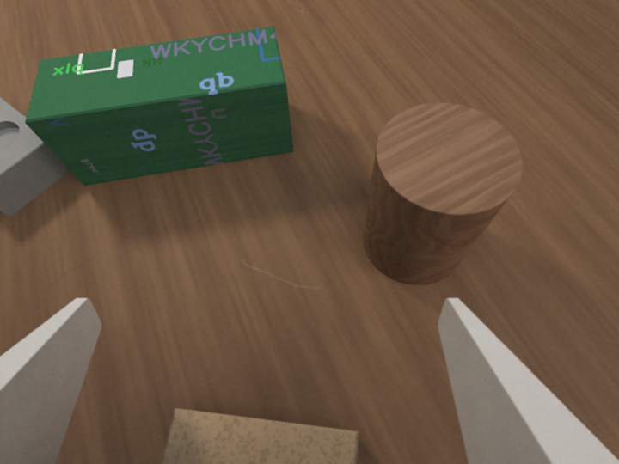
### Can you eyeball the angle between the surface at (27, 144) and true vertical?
90 degrees

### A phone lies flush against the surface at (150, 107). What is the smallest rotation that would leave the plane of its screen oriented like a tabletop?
89 degrees

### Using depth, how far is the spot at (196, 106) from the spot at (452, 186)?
11.4 centimeters

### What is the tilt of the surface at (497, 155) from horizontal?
0 degrees

